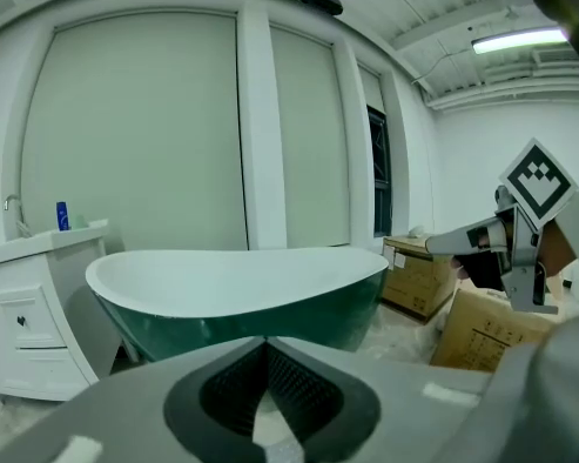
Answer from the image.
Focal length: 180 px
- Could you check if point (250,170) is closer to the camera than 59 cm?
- no
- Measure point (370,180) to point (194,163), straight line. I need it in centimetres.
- about 134.4 cm
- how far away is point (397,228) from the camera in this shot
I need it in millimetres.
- about 1896 mm
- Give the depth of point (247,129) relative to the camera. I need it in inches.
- about 41.7 in
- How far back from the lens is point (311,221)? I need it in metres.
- about 1.407 m
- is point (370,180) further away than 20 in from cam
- yes
